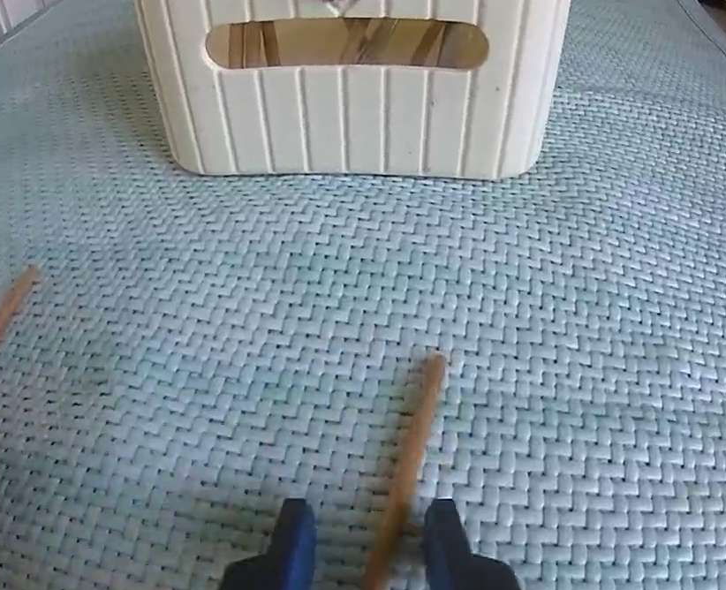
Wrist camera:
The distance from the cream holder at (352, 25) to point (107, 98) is 0.19 metres.
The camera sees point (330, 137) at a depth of 0.20 metres.
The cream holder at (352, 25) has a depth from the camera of 0.17 metres.
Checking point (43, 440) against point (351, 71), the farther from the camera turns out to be point (351, 71).
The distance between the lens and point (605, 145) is 0.24 metres.
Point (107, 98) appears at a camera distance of 0.29 metres.
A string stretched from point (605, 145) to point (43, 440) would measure 0.26 metres.
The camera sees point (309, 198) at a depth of 0.20 metres.
